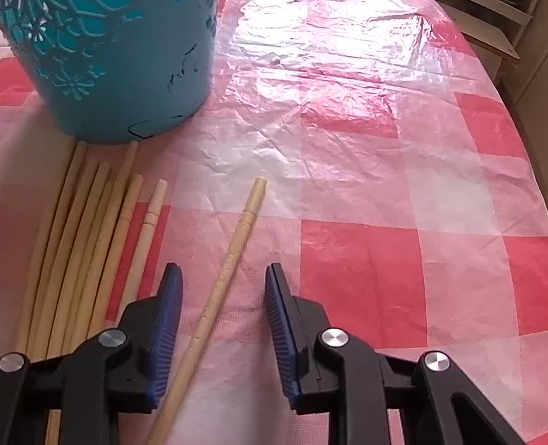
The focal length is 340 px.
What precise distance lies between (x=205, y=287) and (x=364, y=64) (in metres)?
0.179

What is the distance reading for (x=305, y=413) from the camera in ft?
0.243

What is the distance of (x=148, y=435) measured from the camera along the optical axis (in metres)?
0.099

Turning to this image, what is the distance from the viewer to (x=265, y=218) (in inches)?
5.76

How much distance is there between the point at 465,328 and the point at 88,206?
0.179 meters

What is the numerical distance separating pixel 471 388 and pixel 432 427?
0.015 metres

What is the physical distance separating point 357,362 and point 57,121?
17.6 cm

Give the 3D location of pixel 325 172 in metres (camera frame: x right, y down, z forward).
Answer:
(0.025, -0.024, 0.162)

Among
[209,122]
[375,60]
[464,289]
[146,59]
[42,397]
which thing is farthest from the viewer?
[375,60]

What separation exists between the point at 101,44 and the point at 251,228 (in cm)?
9.6

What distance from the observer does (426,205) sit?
0.159m

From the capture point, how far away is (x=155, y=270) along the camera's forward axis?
5.08 inches

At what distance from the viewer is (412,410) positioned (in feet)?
0.239

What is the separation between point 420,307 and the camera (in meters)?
0.134

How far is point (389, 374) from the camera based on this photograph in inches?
3.10

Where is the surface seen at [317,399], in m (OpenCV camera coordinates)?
(0.011, 0.042, 0.073)

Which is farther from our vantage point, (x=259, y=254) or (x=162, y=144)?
(x=162, y=144)

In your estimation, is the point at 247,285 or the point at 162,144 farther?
the point at 162,144

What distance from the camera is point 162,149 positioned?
0.516 ft

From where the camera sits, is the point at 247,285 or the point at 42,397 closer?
the point at 42,397

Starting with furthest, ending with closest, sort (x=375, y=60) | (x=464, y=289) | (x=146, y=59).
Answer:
(x=375, y=60), (x=464, y=289), (x=146, y=59)

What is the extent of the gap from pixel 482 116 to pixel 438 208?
0.327 feet

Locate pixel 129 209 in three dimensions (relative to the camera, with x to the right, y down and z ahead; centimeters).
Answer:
(-6.2, -0.5, 13.7)
